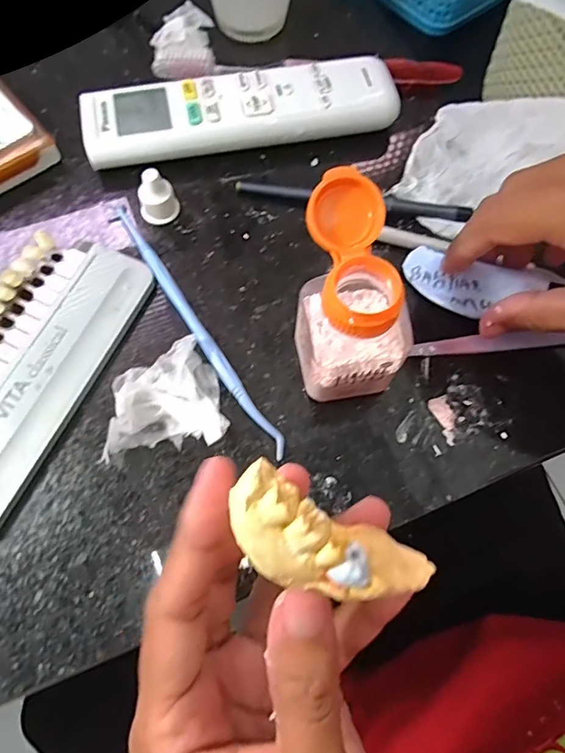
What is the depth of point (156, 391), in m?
0.21
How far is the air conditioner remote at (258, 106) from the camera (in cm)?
27.8
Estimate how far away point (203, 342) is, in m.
0.24
